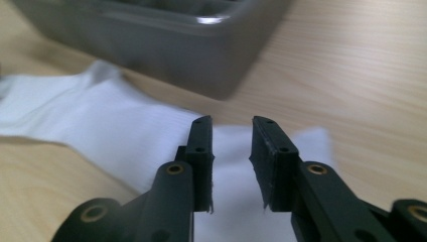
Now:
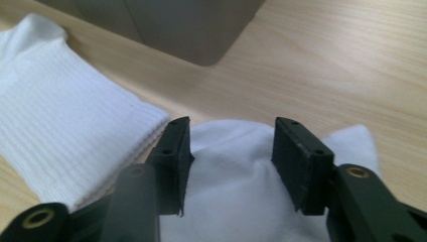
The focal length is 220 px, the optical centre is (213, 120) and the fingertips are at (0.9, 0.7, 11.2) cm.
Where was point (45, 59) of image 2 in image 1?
[108, 90]
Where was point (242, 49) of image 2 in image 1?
[250, 85]
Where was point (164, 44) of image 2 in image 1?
[189, 85]
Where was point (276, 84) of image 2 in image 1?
[279, 112]
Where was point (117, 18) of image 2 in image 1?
[155, 67]
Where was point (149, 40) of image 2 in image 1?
[177, 82]
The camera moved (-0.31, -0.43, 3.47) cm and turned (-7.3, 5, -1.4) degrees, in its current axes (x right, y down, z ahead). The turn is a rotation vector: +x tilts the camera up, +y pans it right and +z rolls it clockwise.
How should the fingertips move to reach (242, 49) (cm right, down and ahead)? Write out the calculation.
In image 1: (250, 85)
Lens distortion: small, but the point shifts too little to triangulate reliably
Depth by eye ≈ 15.7 cm
Right of the camera = (x - centre x) * depth / focal length = (242 - 213) * 15.7 / 220 = 2.1 cm
Down from the camera = (y - centre y) * depth / focal length = (49 - 120) * 15.7 / 220 = -5.1 cm
Offset = (right, down, depth) - fingertips = (2.1, -5.1, 15.7) - (0.9, 0.7, 11.2) = (1.2, -5.8, 4.5) cm
Would the fingertips close on that exact spot? no
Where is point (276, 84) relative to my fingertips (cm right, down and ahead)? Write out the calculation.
In image 1: (279, 112)
Lens distortion: small
Without the rotation = (279, 112) rotated by (7.3, -5, 1.4) degrees = (260, 86)
Parallax in x = 260 - 276 = -16 px
Pixels from centre = 260 - 213 = 47 px
Depth = (focal length * move right - pixels from centre * move ahead) / parallax = (220 * (-0.31) - 47 * 3.47) / (-16) = (-68.2 - 163.09) / (-16) = -231.29 / (-16) = 14.5 cm
Right of the camera = (x - centre x) * depth / focal length = (276 - 213) * 14.5 / 220 = 4.2 cm
Down from the camera = (y - centre y) * depth / focal length = (84 - 120) * 14.5 / 220 = -2.4 cm
Offset = (right, down, depth) - fingertips = (4.2, -2.4, 14.5) - (0.9, 0.7, 11.2) = (3.3, -3.1, 3.3) cm
Would the fingertips close on that exact spot? no
